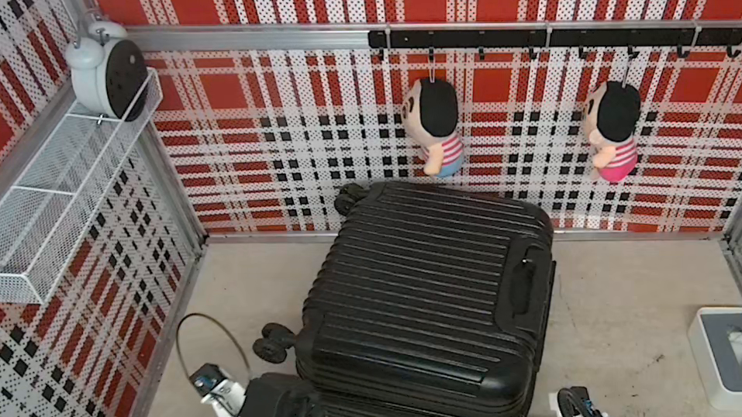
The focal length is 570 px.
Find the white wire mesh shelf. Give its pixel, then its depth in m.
(26, 246), 0.705 m
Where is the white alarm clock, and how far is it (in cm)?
(109, 70), 79.4 cm
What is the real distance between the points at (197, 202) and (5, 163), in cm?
47.5
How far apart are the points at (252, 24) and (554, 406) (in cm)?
76.0
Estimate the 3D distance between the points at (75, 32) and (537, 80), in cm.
75.4
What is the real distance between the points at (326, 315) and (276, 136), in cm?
45.0
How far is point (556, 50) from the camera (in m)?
0.965
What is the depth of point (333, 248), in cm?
93.5
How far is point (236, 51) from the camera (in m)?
0.951
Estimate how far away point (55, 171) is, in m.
0.798
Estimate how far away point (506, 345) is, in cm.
81.9
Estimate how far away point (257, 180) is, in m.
1.173
